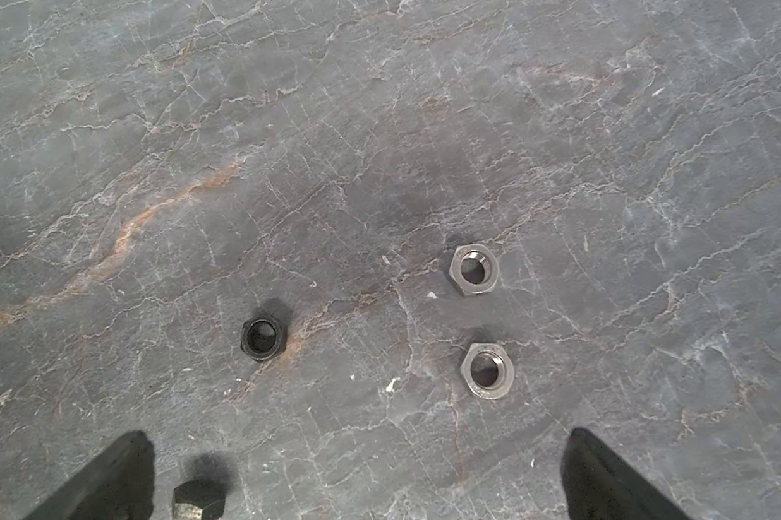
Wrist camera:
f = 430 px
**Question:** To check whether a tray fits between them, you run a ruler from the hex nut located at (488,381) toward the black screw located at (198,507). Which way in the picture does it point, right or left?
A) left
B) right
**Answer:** A) left

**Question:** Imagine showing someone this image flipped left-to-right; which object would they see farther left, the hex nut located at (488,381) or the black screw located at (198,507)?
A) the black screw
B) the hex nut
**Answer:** B) the hex nut

